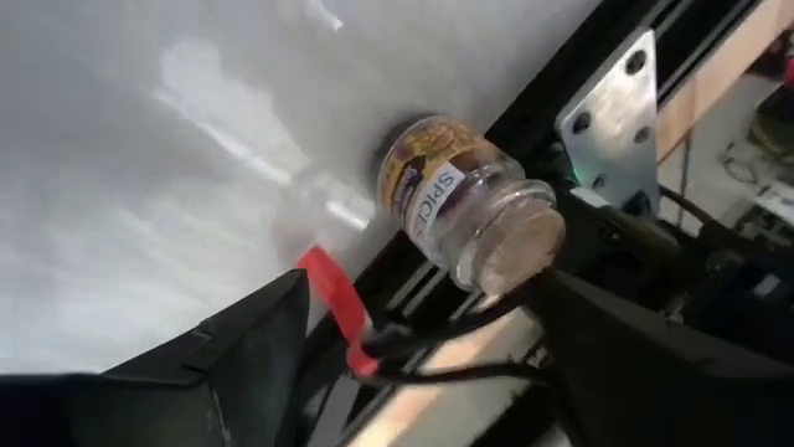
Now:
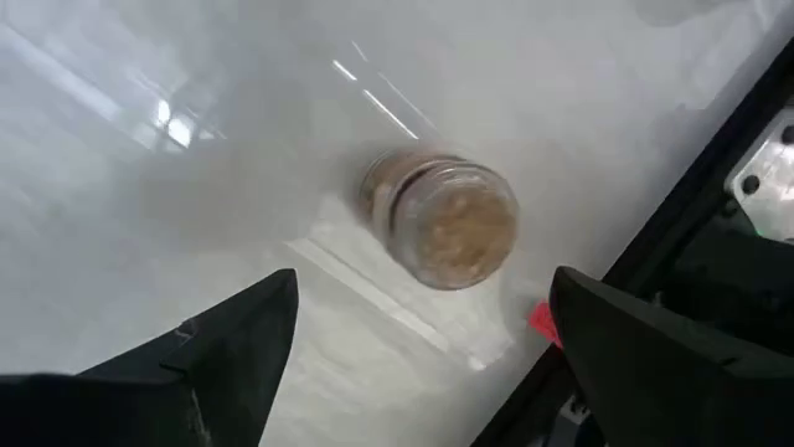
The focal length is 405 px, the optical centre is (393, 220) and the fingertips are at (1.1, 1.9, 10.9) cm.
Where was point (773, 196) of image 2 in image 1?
[601, 133]
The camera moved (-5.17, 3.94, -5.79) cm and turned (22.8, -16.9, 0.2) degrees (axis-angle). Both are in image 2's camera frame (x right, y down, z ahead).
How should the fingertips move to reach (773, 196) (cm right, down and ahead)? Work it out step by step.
Same point in image 1: (601, 133)
Lens distortion: small
With the camera's turn undone = (601, 133) rotated by (-22.8, 16.9, -0.2) degrees = (783, 295)
Parallax in y = 295 - 196 = 99 px
Pixels from centre = 295 - 220 = 75 px
Depth = (focal length · move down - pixels from centre · move ahead) / parallax = (405 · 3.94 - 75 · (-5.79)) / 99 = (1595.7 - (-434.25)) / 99 = 2029.95 / 99 = 20.5 cm
Right of the camera ≈ 19.5 cm
Down from the camera ≈ -1.2 cm
From the fingertips = (right, down, depth) - fingertips = (19.5, -1.2, 20.5) - (1.1, 1.9, 10.9) = (18.4, -3.1, 9.6) cm
Between the fingers? no
